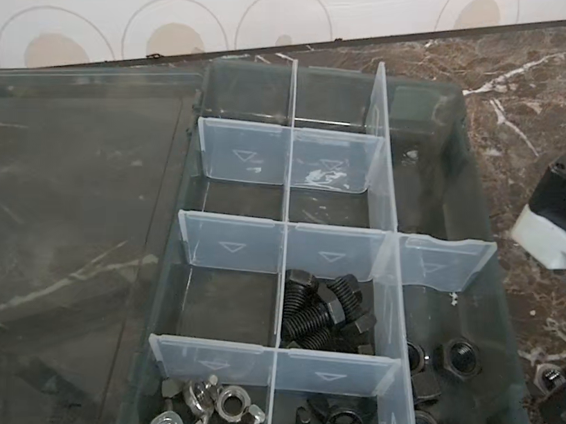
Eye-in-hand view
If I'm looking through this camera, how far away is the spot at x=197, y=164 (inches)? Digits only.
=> 13.0
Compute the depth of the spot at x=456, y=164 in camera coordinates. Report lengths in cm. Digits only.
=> 34.0
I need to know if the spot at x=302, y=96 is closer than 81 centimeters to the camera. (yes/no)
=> Yes.
